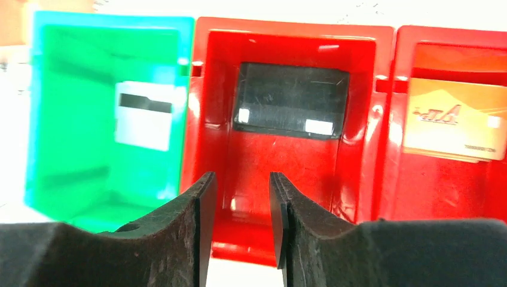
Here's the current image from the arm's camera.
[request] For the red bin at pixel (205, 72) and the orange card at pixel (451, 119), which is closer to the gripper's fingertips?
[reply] red bin
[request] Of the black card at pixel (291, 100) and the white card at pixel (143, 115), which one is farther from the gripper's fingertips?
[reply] white card
